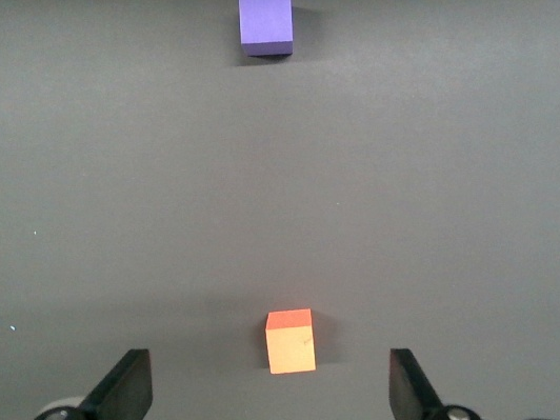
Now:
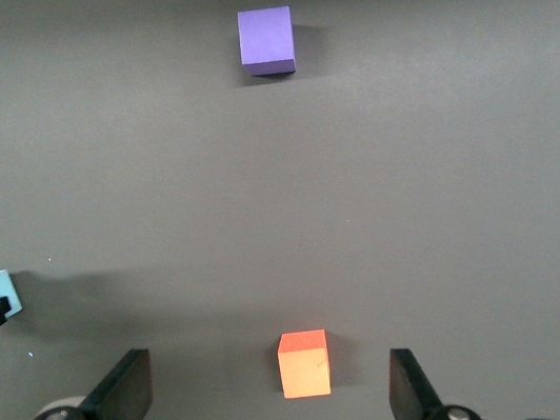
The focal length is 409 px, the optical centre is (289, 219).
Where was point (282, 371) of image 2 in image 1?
[269, 348]
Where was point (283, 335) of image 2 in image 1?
[270, 313]
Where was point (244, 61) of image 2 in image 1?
[243, 40]
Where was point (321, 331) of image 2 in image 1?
[307, 310]
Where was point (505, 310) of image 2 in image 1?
[482, 293]
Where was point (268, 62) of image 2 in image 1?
[267, 43]
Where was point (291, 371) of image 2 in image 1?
[277, 348]
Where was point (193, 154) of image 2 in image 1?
[186, 131]
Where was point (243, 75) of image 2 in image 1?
[240, 54]
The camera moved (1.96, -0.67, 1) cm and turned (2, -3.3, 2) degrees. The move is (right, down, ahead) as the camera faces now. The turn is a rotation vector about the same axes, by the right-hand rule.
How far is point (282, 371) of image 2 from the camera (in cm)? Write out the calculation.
Match in image 1: (269, 348)
Lens distortion: small
Corrected for the turn = (269, 348) rotated by (-2, 3.3, -2) degrees = (297, 364)
Disparity in x = 297 − 282 = 15 px
Pixels from centre = 297 − 289 = 8 px
Depth = (focal length × move right − pixels from centre × move ahead) / disparity = (409 × 1.96 − 8 × 1) / 15 = (801.64 − 8) / 15 = 793.64 / 15 = 52.9 cm
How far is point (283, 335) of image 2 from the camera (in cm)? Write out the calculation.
Match in image 1: (270, 313)
Lens distortion: small
Corrected for the turn = (270, 313) rotated by (-2, 3.3, -2) degrees = (297, 328)
Disparity in x = 297 − 283 = 14 px
Pixels from centre = 297 − 289 = 8 px
Depth = (focal length × move right − pixels from centre × move ahead) / disparity = (409 × 1.96 − 8 × 1) / 14 = (801.64 − 8) / 14 = 793.64 / 14 = 56.7 cm
